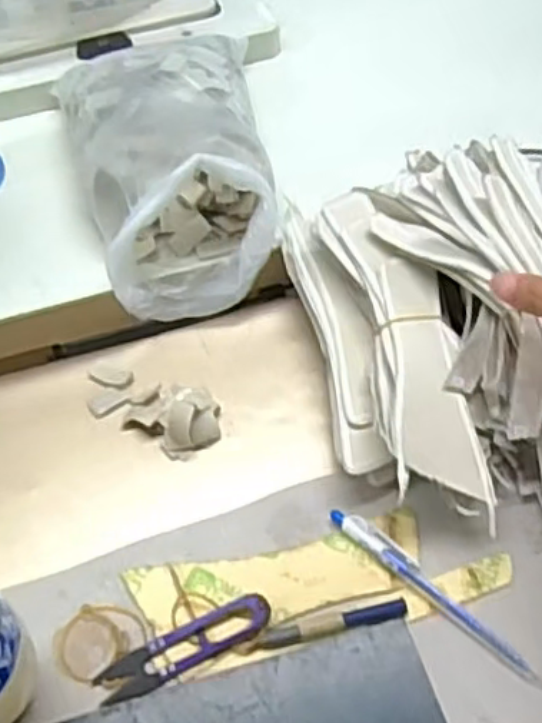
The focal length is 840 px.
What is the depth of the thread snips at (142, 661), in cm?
45.8
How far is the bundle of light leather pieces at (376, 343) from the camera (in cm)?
53.8
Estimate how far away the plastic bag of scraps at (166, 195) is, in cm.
62.0
